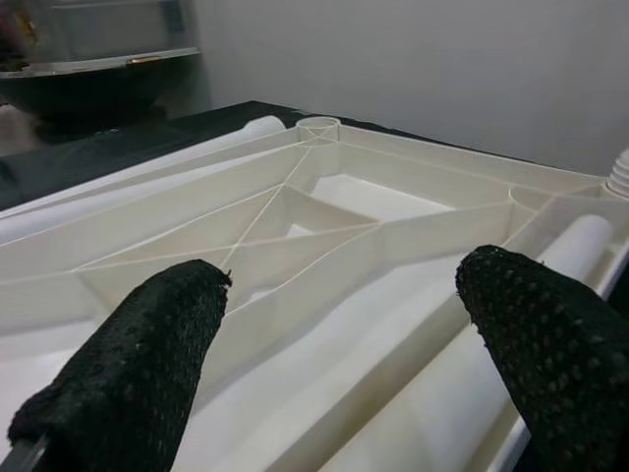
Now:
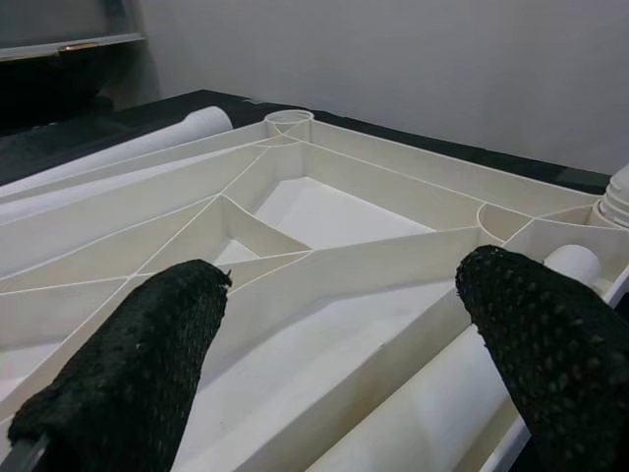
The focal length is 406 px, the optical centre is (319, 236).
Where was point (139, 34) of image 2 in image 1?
[195, 49]
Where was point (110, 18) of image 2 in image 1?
[172, 33]
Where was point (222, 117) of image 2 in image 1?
[278, 124]
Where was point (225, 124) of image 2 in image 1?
[279, 132]
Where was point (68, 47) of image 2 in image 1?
[134, 60]
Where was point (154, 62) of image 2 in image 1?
[208, 74]
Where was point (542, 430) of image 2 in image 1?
on the gripper
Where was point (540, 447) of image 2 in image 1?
on the gripper
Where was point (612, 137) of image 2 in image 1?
out of view
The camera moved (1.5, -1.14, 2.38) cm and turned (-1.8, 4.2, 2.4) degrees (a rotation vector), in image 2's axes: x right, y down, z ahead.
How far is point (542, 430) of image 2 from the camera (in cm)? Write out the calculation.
Match in image 1: it moves with the camera, so can't triangulate
Depth by eye ≈ 7.1 cm
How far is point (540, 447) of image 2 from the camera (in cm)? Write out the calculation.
Match in image 1: it moves with the camera, so can't triangulate
Depth by eye ≈ 7.2 cm
